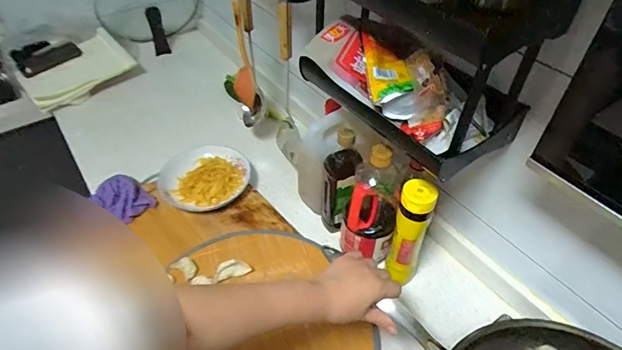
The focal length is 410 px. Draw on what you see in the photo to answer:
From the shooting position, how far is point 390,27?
61.6cm

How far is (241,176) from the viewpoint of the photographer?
88.8 cm

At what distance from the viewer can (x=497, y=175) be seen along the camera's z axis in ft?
2.170

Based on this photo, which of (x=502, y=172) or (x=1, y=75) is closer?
(x=502, y=172)

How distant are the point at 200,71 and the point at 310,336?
0.909 m

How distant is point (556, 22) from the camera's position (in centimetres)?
46.5

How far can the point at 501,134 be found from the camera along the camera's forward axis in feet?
1.869

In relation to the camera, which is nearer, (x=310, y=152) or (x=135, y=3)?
(x=310, y=152)

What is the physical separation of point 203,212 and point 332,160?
30.8 centimetres

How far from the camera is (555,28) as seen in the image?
0.471m

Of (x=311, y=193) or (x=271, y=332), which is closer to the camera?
(x=271, y=332)

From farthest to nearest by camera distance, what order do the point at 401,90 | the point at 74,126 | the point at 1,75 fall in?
the point at 1,75
the point at 74,126
the point at 401,90

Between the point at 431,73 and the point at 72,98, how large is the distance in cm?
106.1

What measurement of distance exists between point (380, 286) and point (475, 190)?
0.291m

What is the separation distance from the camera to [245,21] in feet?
2.676

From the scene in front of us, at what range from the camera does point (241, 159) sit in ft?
3.038

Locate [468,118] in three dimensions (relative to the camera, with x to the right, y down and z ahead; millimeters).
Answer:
(186, -67, 484)

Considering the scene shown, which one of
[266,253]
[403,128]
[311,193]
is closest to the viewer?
[403,128]

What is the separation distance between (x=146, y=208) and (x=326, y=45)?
0.534 meters

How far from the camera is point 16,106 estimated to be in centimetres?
113.9

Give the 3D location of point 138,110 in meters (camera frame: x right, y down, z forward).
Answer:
(-0.562, -0.211, 1.333)

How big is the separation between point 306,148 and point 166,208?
321 millimetres

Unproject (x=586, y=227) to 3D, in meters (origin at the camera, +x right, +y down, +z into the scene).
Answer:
(0.424, 0.081, 0.628)
